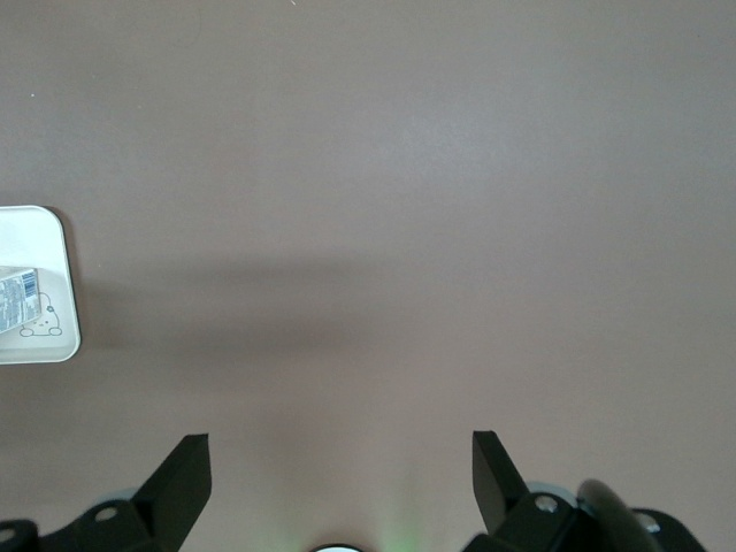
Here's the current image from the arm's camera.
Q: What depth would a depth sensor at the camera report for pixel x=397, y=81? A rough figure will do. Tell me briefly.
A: Roughly 564 mm.
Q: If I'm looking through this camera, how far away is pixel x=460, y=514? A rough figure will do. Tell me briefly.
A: Looks like 683 mm.
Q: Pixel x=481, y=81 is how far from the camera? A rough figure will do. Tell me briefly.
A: 563 mm, roughly.
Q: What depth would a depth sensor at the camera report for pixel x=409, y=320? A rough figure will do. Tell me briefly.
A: Approximately 624 mm.
